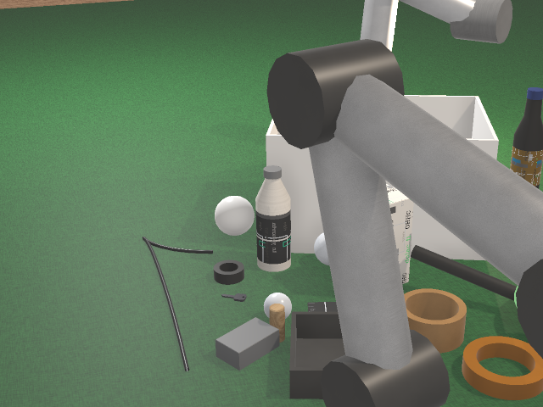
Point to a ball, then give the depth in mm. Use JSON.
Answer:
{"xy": [234, 215], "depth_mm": 1377}

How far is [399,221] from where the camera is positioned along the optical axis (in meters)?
1.190

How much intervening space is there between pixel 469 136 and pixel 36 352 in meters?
0.900

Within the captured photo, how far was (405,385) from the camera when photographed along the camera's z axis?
0.714 meters

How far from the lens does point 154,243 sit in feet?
4.540

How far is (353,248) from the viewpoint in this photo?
2.287 ft

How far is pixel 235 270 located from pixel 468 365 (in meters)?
0.424

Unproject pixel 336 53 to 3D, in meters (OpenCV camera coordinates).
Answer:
(0.058, -0.133, 0.671)

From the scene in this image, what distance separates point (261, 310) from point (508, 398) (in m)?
0.390

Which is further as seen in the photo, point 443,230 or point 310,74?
point 443,230

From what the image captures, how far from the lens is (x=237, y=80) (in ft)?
8.042

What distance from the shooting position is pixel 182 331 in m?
1.129

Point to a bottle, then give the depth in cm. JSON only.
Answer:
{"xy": [529, 140], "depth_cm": 146.8}

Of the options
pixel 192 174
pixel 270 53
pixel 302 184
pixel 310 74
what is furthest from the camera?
pixel 270 53

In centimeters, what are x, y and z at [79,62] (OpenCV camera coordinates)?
(-69.3, -50.9, 273.1)

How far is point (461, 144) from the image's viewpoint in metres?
0.598

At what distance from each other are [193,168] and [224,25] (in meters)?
1.713

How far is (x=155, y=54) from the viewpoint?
2.821 m
